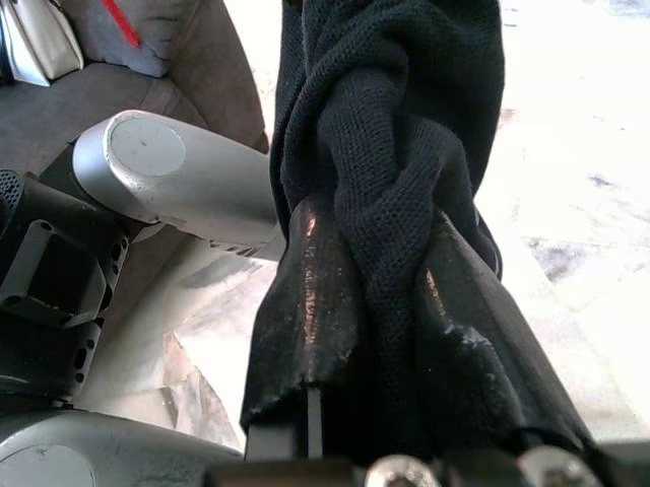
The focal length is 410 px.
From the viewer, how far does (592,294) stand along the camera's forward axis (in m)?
0.73

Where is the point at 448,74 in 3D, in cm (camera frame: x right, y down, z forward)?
(2.8, -3.7, 9.4)

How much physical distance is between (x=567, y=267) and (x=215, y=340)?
0.75 meters

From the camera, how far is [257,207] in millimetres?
320

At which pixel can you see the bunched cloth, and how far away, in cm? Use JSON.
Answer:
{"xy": [391, 203], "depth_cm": 6.6}

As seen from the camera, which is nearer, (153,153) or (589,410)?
(153,153)

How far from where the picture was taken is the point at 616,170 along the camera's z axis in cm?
82.8

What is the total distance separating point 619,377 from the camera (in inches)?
26.18

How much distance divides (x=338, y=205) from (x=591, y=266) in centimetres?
84.8

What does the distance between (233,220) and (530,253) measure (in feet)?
2.27

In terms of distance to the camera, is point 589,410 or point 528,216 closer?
point 589,410

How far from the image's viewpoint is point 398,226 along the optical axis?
6.5 cm

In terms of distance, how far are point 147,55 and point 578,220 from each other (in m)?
0.88

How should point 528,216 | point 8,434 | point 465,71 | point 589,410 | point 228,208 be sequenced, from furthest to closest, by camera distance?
point 528,216 > point 589,410 > point 228,208 > point 8,434 > point 465,71

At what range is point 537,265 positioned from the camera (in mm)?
791

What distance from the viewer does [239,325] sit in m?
0.95

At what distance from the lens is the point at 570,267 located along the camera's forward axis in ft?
2.52

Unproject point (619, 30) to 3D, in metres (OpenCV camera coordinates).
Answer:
(0.700, -0.490, 0.975)
